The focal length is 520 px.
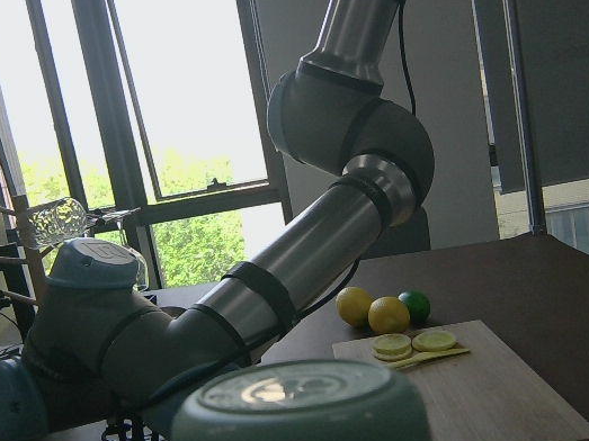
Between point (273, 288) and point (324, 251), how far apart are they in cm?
6.9

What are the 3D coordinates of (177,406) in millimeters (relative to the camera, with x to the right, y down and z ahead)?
(-97, 154, 433)

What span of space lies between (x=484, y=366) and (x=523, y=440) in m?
0.16

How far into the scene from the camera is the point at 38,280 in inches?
36.45

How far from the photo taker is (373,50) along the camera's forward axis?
2.219ft

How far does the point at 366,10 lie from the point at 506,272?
670 millimetres

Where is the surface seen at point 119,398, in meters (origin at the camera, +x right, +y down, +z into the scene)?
(-0.160, 0.164, 0.477)

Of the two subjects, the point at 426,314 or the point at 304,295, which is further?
the point at 426,314

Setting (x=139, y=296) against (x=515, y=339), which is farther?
(x=515, y=339)

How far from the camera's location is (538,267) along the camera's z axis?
1094 millimetres

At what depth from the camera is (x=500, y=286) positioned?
1030mm

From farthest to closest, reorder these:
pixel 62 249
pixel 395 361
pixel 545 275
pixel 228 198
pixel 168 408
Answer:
pixel 228 198
pixel 545 275
pixel 395 361
pixel 62 249
pixel 168 408

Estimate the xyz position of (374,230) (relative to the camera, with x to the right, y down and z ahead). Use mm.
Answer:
(87, 10, 574)

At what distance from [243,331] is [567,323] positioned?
587 millimetres

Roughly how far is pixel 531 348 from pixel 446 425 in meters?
0.25

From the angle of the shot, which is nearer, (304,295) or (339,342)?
(304,295)

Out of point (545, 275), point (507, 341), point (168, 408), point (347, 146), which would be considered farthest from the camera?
point (545, 275)

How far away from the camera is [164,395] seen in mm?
437

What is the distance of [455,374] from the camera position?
0.70 meters

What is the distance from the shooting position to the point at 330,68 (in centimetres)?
67.5

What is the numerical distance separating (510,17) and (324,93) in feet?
2.75

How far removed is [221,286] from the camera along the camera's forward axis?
0.50m

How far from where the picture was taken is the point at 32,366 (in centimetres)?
49.2
